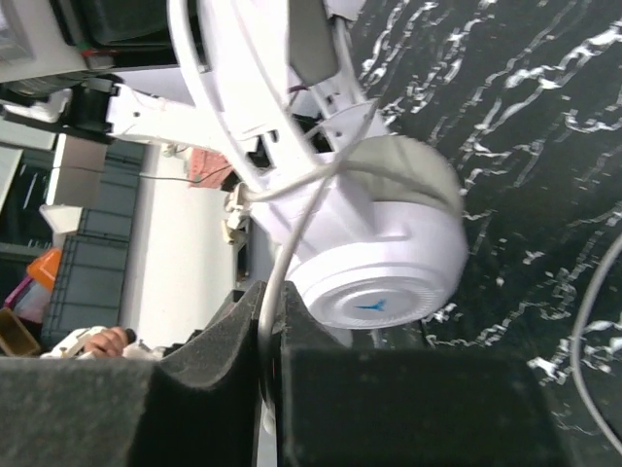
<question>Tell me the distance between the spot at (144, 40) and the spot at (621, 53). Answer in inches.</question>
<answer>12.4 in or so.</answer>
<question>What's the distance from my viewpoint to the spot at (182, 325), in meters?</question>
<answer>2.368 m or so.</answer>
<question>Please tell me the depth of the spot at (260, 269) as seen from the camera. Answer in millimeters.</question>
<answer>The depth is 873 mm.</answer>
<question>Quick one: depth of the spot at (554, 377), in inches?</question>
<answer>11.9 in, roughly.</answer>
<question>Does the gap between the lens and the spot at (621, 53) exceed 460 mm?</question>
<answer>No.</answer>
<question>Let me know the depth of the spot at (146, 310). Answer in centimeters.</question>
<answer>Somewhere near 232.5 cm.</answer>
